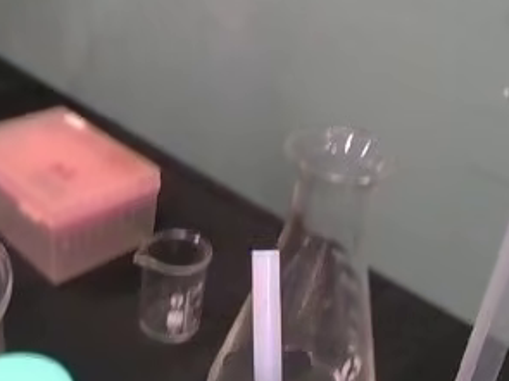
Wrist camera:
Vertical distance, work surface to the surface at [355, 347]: 6.9 cm
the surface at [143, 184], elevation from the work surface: 5.3 cm
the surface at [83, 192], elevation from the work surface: 5.7 cm
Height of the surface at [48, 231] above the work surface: 4.4 cm
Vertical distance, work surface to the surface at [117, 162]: 5.8 cm
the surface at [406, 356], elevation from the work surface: 0.0 cm
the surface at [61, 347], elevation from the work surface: 0.0 cm
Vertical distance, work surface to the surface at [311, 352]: 6.9 cm
